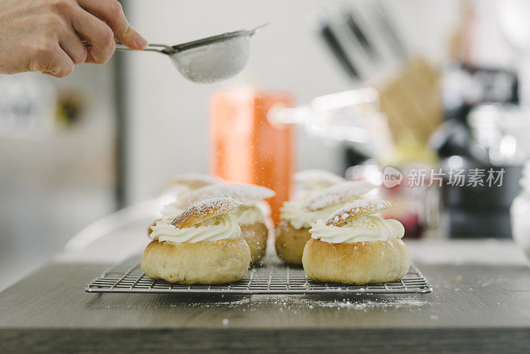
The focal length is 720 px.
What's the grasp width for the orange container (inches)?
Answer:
4.1 in
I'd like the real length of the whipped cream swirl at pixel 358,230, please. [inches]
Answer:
3.0 in
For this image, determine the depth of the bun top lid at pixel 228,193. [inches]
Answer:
23.8 in
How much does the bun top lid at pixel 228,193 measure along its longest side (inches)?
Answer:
3.1 in
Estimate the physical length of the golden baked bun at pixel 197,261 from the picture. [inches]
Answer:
3.3 in
